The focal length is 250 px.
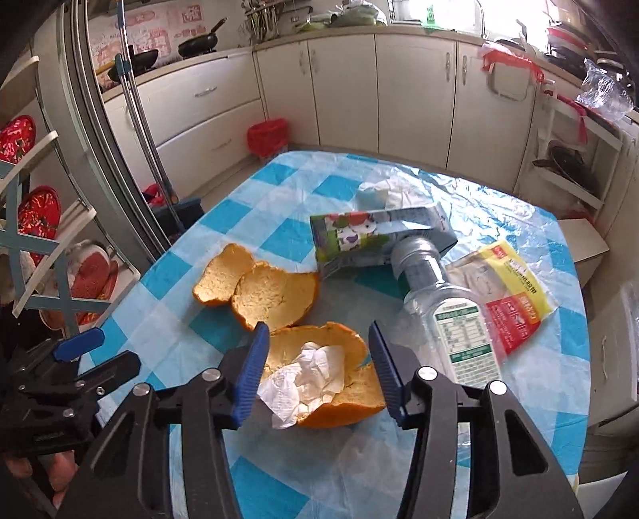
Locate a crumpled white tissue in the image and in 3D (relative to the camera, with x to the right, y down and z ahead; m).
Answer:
[308,375], at (-0.007, 0.066, 0.141)

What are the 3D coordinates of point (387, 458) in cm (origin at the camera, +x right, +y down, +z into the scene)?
(4.3, 12.0, 11.6)

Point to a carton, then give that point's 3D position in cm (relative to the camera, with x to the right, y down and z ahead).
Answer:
(360, 236), at (3.0, -2.3, 18.0)

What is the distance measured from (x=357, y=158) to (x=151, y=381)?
0.406 meters

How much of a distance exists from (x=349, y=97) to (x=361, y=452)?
52.22 inches

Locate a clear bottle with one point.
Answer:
(443, 311)

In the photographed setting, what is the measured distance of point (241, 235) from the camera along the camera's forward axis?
0.275 metres

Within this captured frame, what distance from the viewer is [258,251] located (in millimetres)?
255

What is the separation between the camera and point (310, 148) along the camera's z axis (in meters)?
1.373

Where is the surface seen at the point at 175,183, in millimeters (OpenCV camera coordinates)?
(-711, -418, 1018)

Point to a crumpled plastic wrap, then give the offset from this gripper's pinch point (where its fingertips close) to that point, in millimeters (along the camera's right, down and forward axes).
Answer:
(387, 192), offset (80, -126, 145)

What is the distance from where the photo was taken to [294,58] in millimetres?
951

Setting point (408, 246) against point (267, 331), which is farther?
point (408, 246)

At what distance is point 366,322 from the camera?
0.618 ft

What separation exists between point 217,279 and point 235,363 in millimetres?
147

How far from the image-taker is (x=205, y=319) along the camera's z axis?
0.665 feet

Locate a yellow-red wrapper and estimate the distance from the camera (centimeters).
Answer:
(515, 296), 16.3 centimeters

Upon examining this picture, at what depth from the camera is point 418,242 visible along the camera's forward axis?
177mm

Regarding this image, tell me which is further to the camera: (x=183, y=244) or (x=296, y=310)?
(x=183, y=244)

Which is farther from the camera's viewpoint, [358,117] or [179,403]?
[358,117]

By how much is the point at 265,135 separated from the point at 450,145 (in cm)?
95.7

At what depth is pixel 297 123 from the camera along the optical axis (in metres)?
1.282
